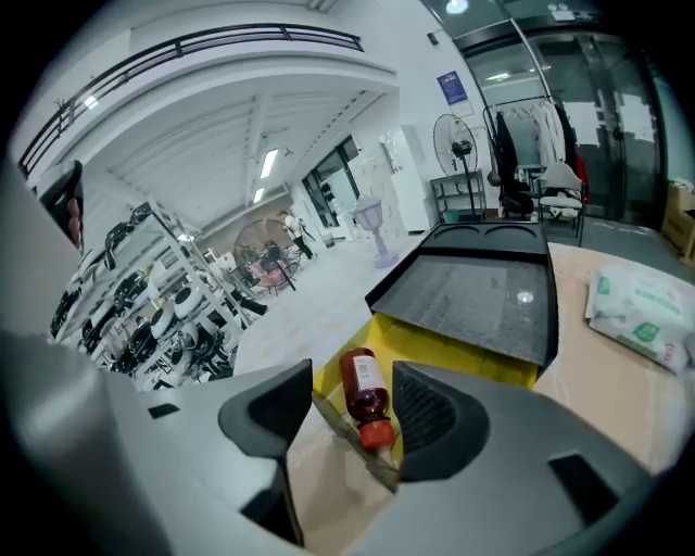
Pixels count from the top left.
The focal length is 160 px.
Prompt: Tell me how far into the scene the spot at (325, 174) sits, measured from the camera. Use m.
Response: about 4.74m

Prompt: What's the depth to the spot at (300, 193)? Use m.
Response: about 5.45m

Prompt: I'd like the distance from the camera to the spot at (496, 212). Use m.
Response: about 1.97m

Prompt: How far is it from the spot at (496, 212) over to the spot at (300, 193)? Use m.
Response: about 5.83m

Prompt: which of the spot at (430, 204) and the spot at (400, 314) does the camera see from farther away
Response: the spot at (430, 204)

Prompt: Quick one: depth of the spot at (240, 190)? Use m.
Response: about 4.07m

